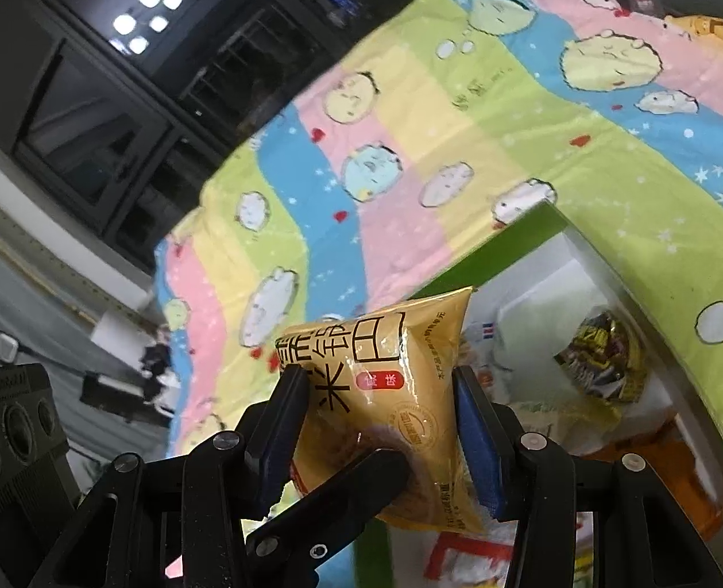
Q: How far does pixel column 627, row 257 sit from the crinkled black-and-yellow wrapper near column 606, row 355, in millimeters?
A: 122 mm.
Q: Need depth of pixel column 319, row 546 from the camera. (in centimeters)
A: 7.8 cm.
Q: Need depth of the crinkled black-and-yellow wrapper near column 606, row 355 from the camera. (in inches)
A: 6.0 in.
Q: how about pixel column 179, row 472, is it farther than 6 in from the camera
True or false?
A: False.
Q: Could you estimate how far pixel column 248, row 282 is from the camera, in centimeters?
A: 70.0 cm.
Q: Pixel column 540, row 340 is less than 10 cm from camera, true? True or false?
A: False.
